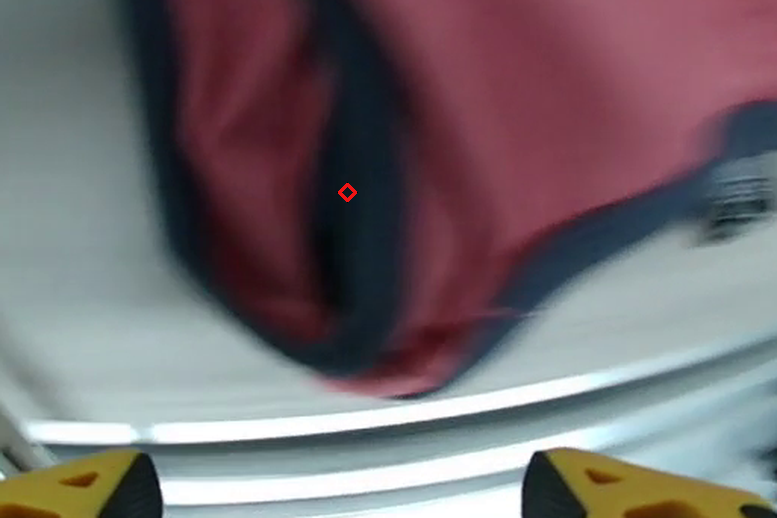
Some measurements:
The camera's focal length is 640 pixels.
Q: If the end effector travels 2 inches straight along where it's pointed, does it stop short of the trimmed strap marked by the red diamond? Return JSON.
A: {"answer": true}
